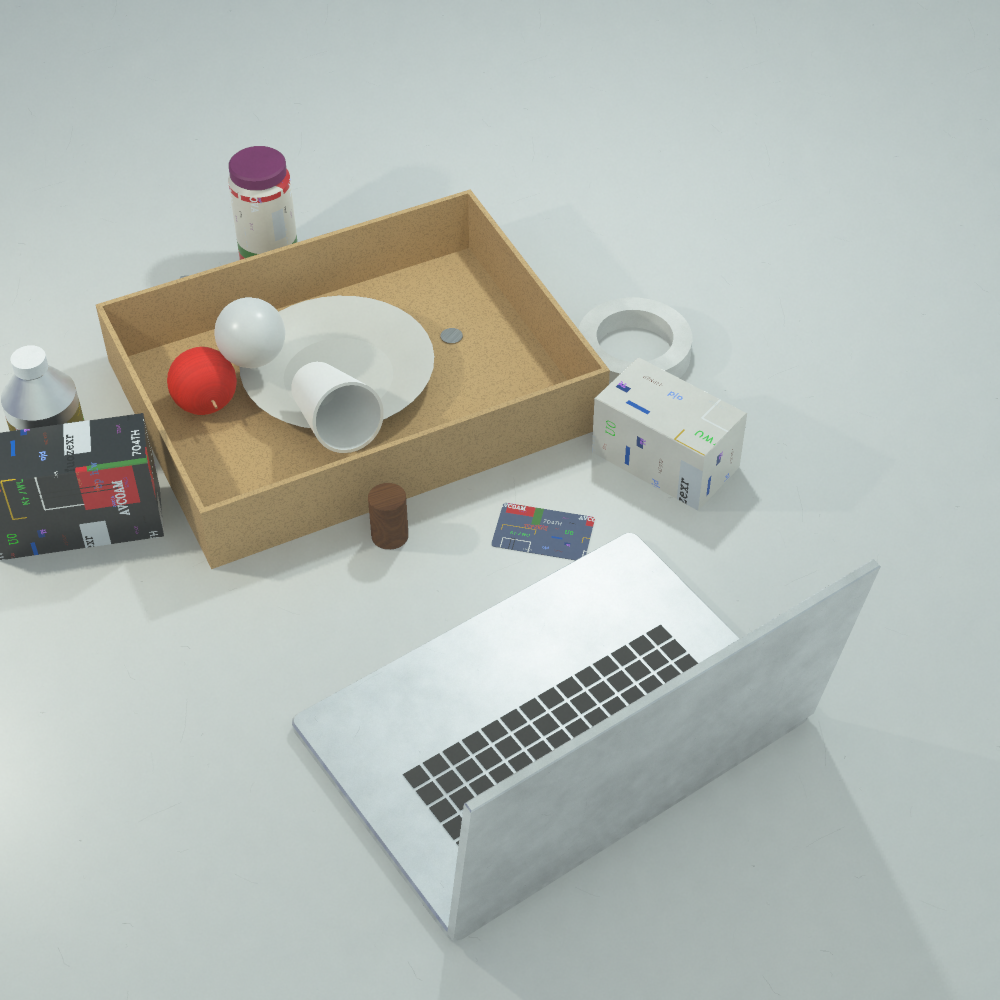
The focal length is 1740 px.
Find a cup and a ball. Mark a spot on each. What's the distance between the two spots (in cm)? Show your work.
Cup: pixel (340, 410), depth ≈ 164.4 cm
Ball: pixel (250, 332), depth ≈ 162.0 cm
Gap across the image ≈ 10.8 cm
Depth gap = 164.4 - 162.0 = 2.4 cm
Straight-line distance = sqrt(gap across the image^2 + depth gap^2) = sqrt(10.8^2 + 2.4^2) = 11.1 cm
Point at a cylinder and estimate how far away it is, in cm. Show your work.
Pixel: (388, 516)
Edges: (386, 483), (390, 549)
Size in the image = sqrt((390 - 386)^2 + (549 - 483)^2) = 66 px
True size ≈ 6.1 cm
Depth = focal length * true size / size in the image = 1740 * 6.1 / 66 = 160.8 cm
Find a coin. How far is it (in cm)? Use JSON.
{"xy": [451, 336], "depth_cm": 174.7}
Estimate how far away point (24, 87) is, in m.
2.045
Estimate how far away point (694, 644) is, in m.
1.479
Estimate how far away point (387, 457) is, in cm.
155.6
